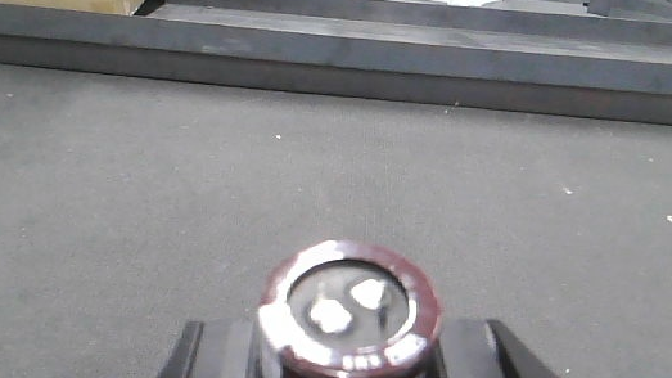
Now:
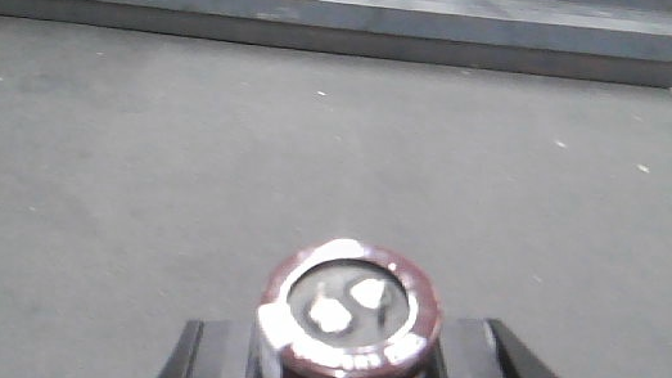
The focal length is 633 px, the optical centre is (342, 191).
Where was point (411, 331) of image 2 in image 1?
moved
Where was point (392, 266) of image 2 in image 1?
moved
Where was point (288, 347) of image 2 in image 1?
moved
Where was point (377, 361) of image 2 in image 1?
moved
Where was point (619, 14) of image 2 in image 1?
[608, 48]
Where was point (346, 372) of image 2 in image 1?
moved
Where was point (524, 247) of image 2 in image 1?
[542, 322]
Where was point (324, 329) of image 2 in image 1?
moved
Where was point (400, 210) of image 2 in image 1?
hidden
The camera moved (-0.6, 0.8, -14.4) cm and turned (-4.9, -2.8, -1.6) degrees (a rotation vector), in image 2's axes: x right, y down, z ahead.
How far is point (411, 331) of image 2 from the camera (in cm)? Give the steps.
Same point in image 1: it moved, so can't triangulate
Depth ≈ 10.5 cm
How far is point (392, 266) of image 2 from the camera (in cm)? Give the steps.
Same point in image 1: it moved, so can't triangulate
Depth ≈ 11.6 cm
